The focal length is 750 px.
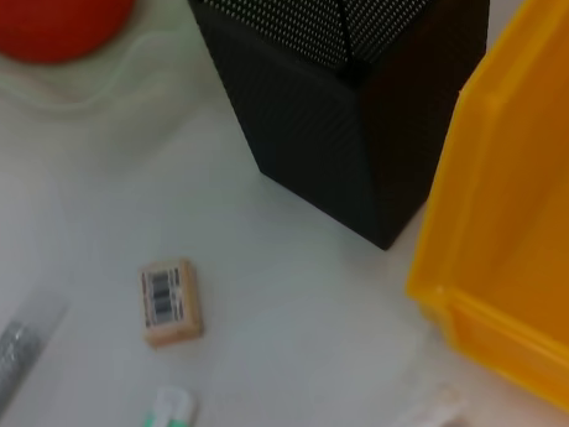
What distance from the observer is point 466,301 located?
0.744ft

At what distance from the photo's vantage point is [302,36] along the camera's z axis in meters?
0.301

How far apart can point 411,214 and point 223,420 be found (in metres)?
0.111

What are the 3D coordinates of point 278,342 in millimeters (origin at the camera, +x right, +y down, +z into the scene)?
(-2, 51, 297)

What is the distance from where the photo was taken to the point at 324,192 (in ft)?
0.982

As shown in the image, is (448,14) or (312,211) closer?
(448,14)

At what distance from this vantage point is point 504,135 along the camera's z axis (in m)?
0.208

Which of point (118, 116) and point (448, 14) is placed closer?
point (448, 14)

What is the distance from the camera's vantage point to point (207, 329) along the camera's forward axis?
305 millimetres

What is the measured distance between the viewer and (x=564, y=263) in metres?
0.289

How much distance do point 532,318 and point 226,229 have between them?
0.433 feet

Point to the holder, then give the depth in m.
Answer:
[340,81], 0.221 m

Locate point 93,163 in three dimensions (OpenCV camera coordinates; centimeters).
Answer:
(-8.8, -2.3, 35.5)

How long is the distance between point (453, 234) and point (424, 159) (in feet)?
0.222

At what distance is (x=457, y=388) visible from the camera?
27.4 cm

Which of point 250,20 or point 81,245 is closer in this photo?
point 250,20

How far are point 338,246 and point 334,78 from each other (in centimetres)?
10.7

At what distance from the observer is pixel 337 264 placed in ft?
1.012
